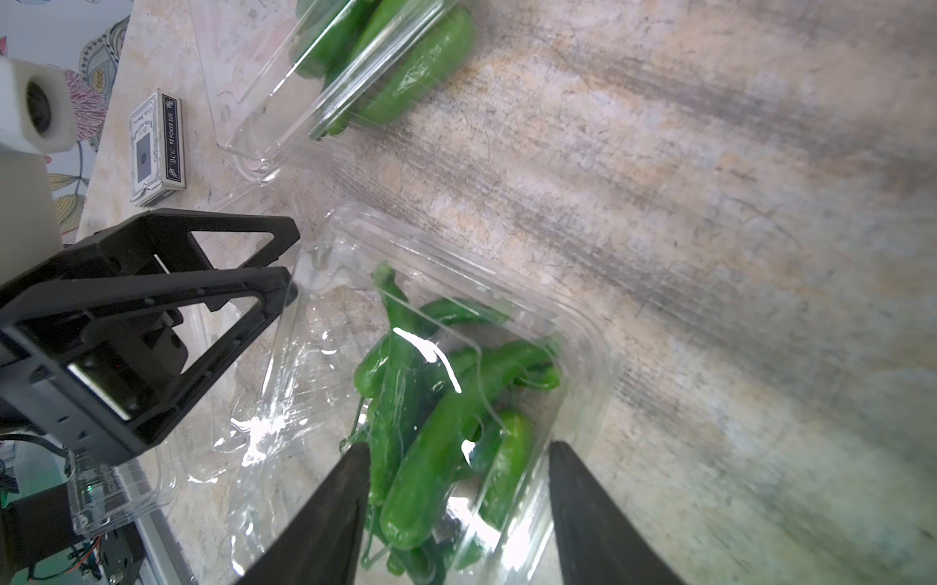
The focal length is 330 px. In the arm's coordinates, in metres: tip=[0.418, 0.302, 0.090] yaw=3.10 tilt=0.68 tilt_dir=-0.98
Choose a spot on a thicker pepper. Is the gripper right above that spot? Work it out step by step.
Thicker pepper: pixel (415, 502)
Where the gripper would land: (507, 418)
Error right in the picture ≈ -0.031 m
Error up in the picture ≈ -0.028 m
Picture right, in the arm's axes = (cos(yaw), sin(yaw)) = (cos(3.10), sin(3.10)) = (-0.999, 0.042)
Picture up, in the arm's axes = (-sin(yaw), cos(yaw)) = (-0.042, -0.999)
Move = error right × picture right + error up × picture up = -0.031 × (-0.999, 0.042) + (-0.028) × (-0.042, -0.999) = (0.032, 0.027) m
Target = tip + move = (0.418, 0.302) + (0.032, 0.027) = (0.450, 0.329) m
Distance to move = √(0.032² + 0.027²) = 0.042 m
Lined up (within 0.02 m)? 0.042 ≥ 0.02, so no
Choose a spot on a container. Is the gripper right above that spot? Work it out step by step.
Container: pixel (333, 323)
Where the gripper would land: (507, 418)
Error right in the picture ≈ -0.131 m
Error up in the picture ≈ 0.032 m
Picture right, in the arm's axes = (cos(yaw), sin(yaw)) = (cos(3.10), sin(3.10)) = (-0.999, 0.042)
Picture up, in the arm's axes = (-sin(yaw), cos(yaw)) = (-0.042, -0.999)
Move = error right × picture right + error up × picture up = -0.131 × (-0.999, 0.042) + 0.032 × (-0.042, -0.999) = (0.130, -0.037) m
Target = tip + move = (0.418, 0.302) + (0.130, -0.037) = (0.548, 0.265) m
Distance to move = √(0.130² + (-0.037)²) = 0.135 m
Lined up (within 0.02 m)? 0.135 ≥ 0.02, so no
